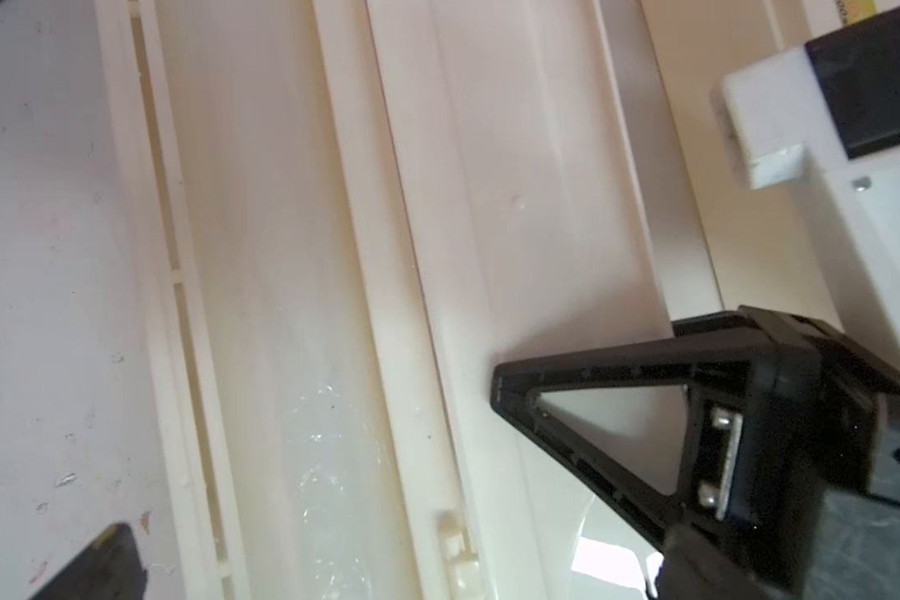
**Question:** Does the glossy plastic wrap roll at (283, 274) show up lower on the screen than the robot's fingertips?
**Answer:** No.

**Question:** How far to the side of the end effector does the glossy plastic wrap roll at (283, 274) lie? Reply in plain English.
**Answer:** Something like 0.038 meters left.

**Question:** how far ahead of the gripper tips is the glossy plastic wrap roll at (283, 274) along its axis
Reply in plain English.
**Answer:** The glossy plastic wrap roll at (283, 274) is 0.109 meters ahead.

